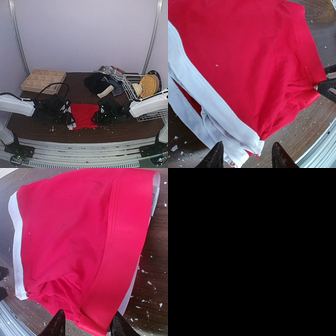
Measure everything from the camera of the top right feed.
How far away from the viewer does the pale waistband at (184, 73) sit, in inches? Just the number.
3.5
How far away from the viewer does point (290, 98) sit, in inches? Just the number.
6.2
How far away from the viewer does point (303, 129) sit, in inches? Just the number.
7.3
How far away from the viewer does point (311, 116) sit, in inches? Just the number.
7.7
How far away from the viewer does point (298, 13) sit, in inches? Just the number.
6.3
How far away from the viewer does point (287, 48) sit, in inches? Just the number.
6.1
